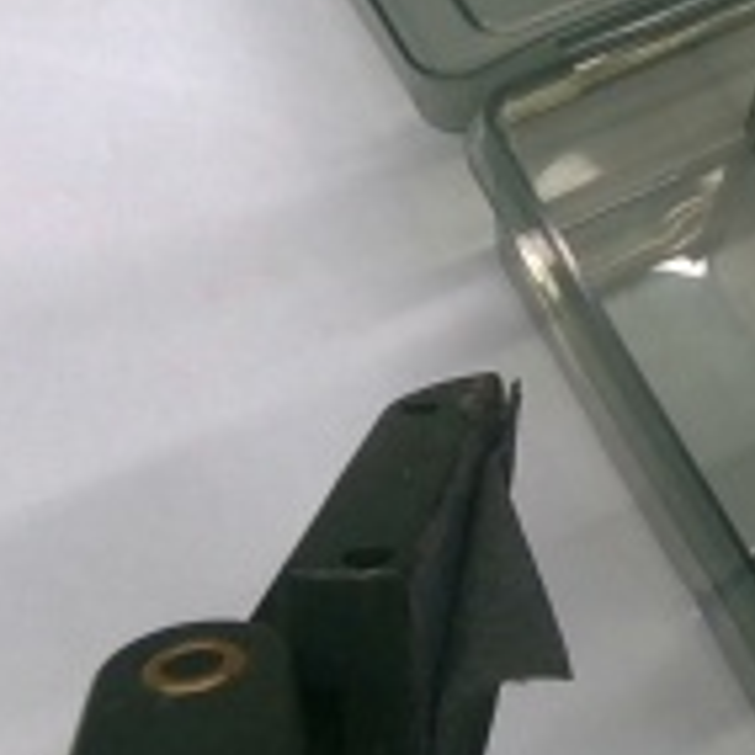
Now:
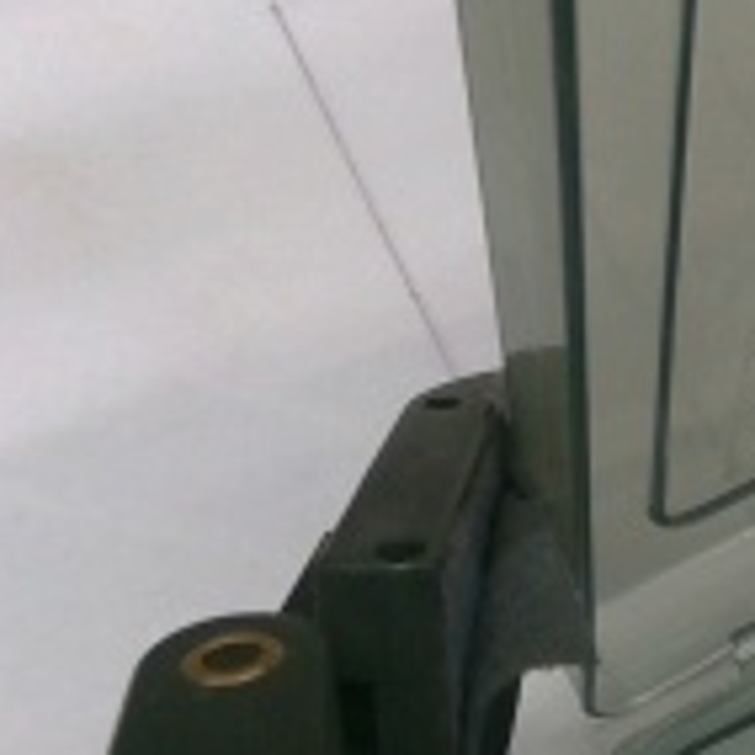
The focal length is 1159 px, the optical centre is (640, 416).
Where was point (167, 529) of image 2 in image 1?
[116, 72]
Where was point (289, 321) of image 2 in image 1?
out of view
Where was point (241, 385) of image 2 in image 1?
out of view
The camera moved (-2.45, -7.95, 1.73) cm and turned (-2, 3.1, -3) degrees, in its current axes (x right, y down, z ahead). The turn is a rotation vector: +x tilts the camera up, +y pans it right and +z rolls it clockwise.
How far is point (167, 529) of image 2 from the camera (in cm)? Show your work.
In image 1: (116, 72)
Lens distortion: small
Without the rotation = (116, 72) rotated by (2, -3.1, 3) degrees = (53, -12)
Parallax in y = -12 - 529 = -541 px
Pixels from centre = -12 - 416 = -428 px
Depth = (focal length · move down - pixels from centre · move ahead) / parallax = (1159 · (-7.95) - (-428) · 1.73) / (-541) = (-9214.05 - (-740.44)) / (-541) = -8473.61 / (-541) = 15.7 cm
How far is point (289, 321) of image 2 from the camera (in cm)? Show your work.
In image 1: out of view, so can't triangulate
Estimated depth ≈ 16.6 cm
